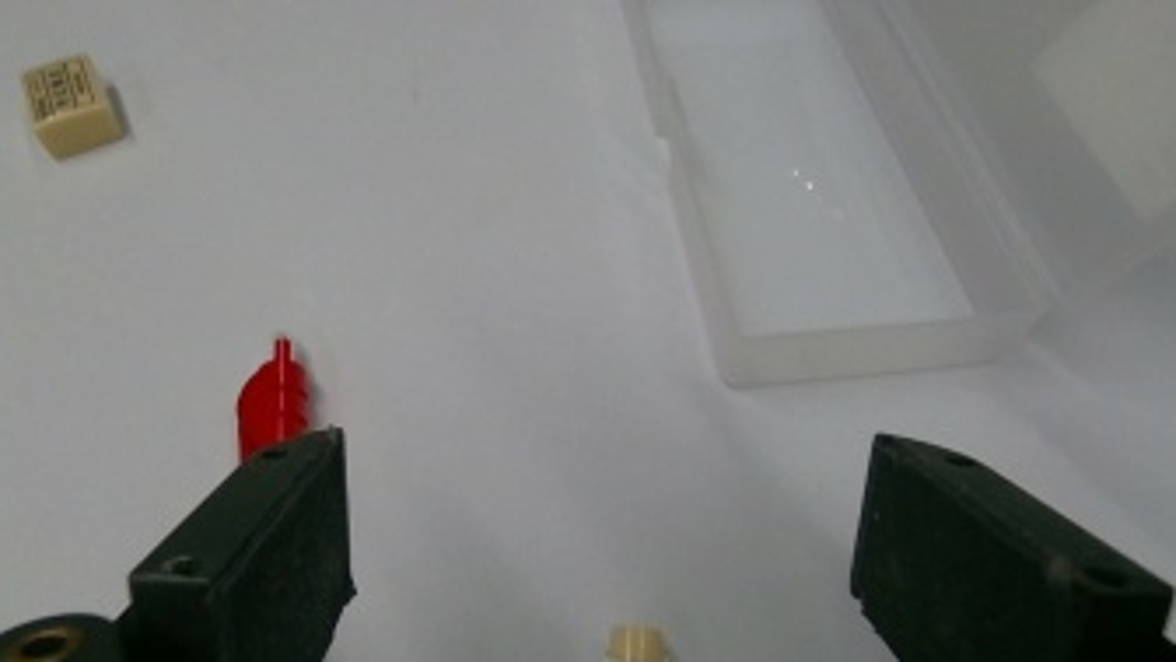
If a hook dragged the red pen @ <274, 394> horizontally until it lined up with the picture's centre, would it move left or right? right
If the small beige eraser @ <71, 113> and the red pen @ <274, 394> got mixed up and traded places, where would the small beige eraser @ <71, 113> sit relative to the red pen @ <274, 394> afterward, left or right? right
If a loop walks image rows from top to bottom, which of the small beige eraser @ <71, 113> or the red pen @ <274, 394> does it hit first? the small beige eraser
